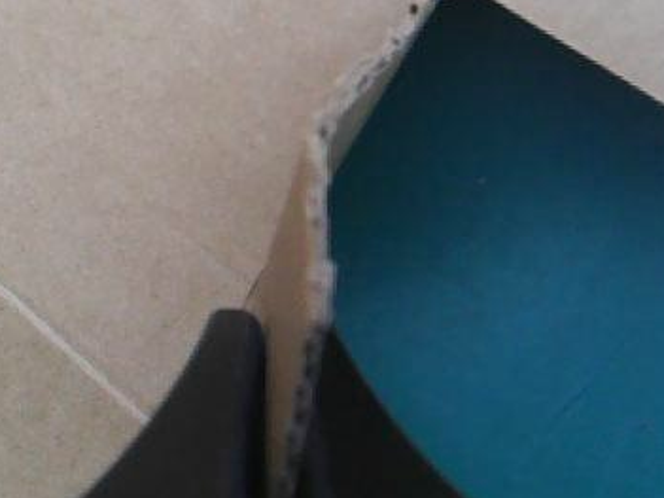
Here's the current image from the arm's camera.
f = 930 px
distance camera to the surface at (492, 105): 0.181 m
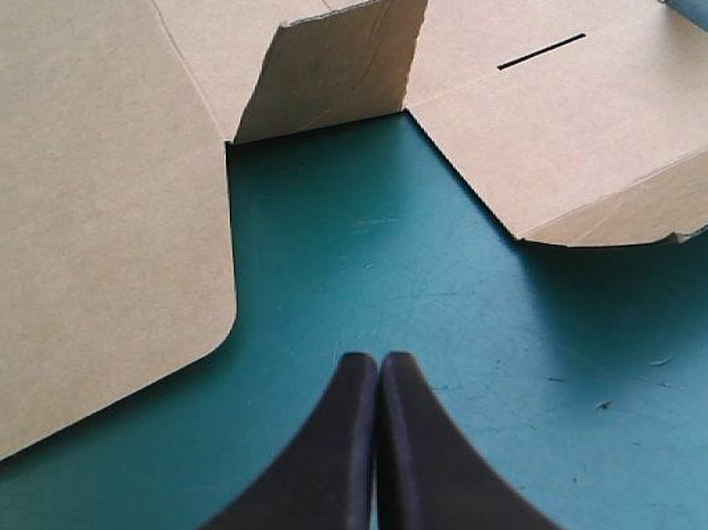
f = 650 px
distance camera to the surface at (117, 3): 0.387 m
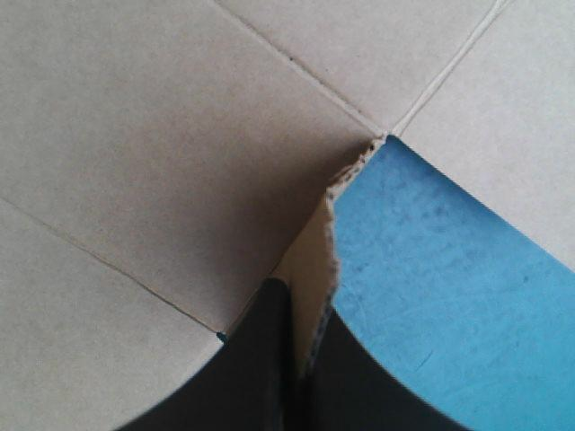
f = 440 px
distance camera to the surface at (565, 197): 0.183 m
